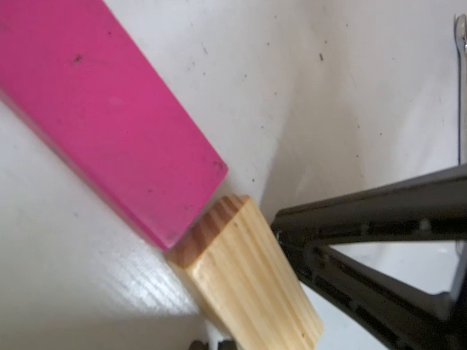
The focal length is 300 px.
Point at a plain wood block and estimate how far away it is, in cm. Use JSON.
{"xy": [229, 261], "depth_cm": 8.9}
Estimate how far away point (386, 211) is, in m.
0.088
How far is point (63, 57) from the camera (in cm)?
6.5
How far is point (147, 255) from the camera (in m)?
0.087
